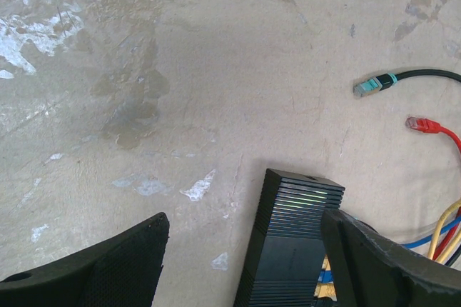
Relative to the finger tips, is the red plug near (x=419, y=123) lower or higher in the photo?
In the photo, the red plug near (x=419, y=123) appears higher than the finger tips.
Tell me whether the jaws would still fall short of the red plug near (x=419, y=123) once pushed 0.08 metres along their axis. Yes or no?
Yes.
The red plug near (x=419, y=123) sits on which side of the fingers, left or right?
Hmm, right.
